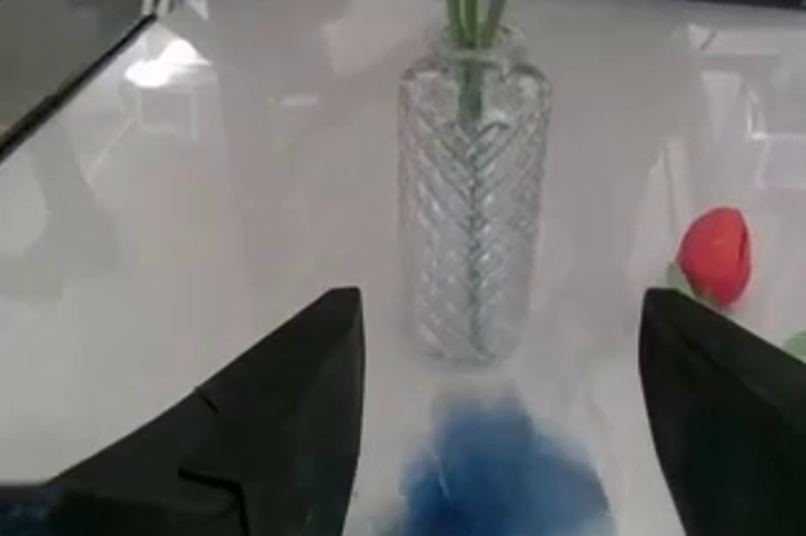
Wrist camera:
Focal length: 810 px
<question>Which half of a mirrored copy of this photo contains the red tulip located at x=714, y=246, right or left?</question>
<answer>left</answer>
<question>With 12 o'clock as straight ahead, which is closer to the direction of the red tulip located at x=714, y=246 for a viewer in front of the camera looking back at it: 9 o'clock or 3 o'clock?</question>
<answer>9 o'clock</answer>
